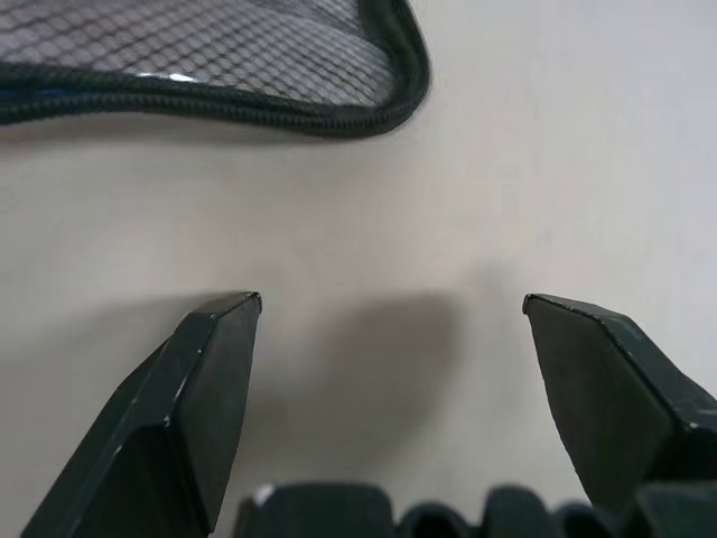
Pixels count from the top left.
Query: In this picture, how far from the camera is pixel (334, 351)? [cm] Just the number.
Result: 11.1
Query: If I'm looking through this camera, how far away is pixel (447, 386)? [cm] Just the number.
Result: 11.3
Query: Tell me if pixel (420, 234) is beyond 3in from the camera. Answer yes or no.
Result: Yes
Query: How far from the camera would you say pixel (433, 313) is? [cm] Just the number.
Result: 11.9
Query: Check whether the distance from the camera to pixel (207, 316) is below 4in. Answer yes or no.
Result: Yes
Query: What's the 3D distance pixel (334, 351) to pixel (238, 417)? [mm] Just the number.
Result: 34
